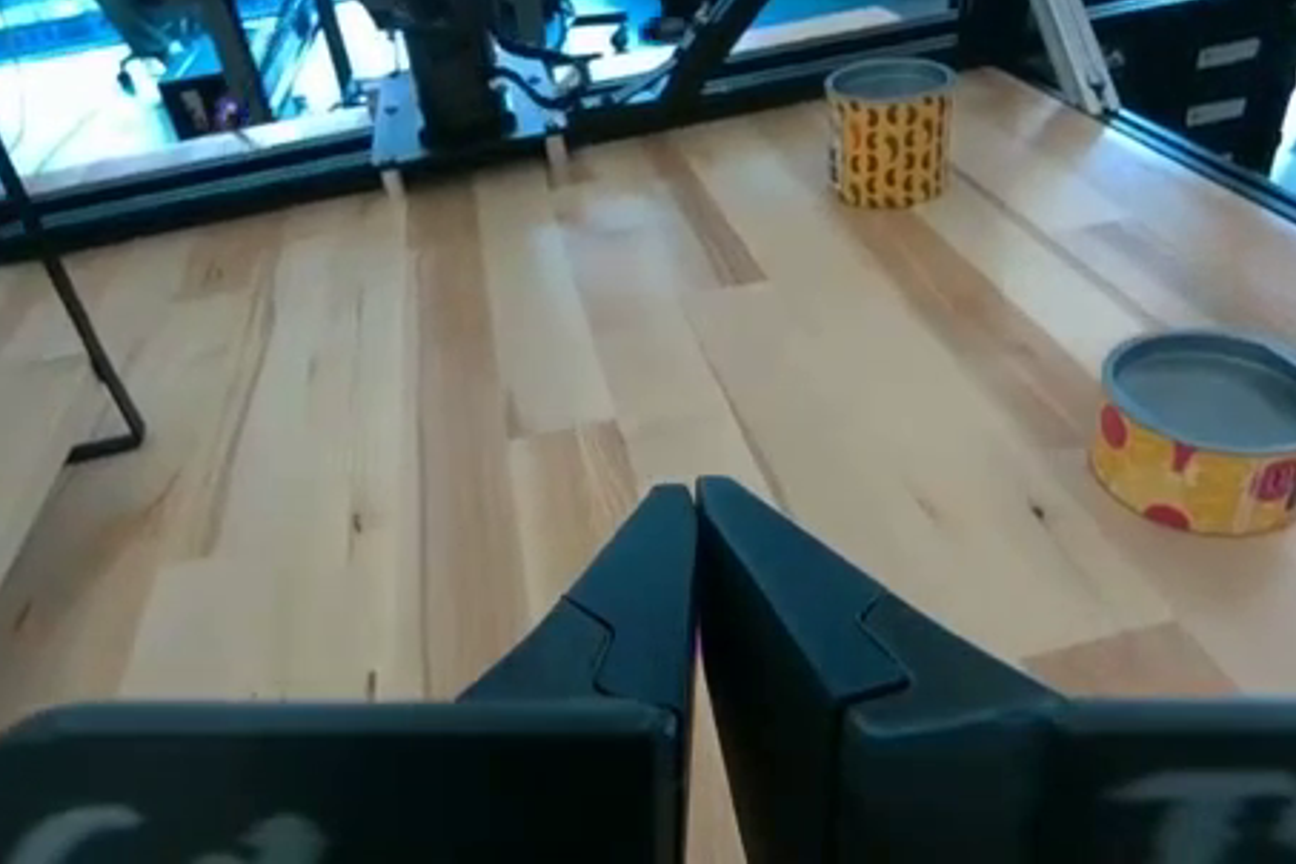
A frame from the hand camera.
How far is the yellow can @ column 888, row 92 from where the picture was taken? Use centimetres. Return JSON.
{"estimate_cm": 47.2}

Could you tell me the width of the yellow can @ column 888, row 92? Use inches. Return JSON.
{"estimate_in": 2.1}

